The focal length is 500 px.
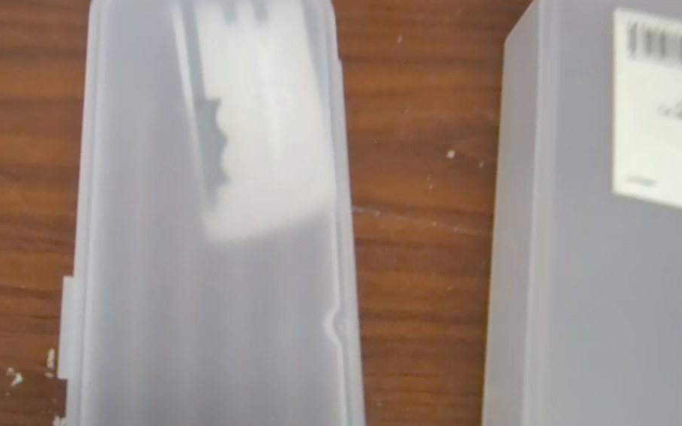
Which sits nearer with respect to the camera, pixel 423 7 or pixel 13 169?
pixel 13 169

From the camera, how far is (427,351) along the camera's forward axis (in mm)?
156

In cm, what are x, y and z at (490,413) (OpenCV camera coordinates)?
(4.0, 5.3, 15.0)

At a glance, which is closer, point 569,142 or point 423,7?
point 569,142

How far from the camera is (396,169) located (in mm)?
175

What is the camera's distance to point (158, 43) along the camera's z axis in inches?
6.13

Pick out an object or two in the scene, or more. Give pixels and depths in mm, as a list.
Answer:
- sticker case (638, 327): 152 mm
- rounded case (217, 287): 136 mm

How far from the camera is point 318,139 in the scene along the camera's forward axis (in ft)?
0.526

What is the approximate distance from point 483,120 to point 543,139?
2.8cm

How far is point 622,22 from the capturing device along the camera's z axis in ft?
0.606

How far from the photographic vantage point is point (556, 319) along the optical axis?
0.474 ft

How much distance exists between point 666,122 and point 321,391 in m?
0.122

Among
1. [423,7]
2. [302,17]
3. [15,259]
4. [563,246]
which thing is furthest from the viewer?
[423,7]

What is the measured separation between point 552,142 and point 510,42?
0.049 m

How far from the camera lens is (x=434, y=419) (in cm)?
14.8

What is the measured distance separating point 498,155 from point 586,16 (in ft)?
0.134

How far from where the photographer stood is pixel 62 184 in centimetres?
14.0

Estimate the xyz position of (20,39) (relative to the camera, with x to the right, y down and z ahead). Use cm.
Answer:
(-10.4, -5.4, 15.3)
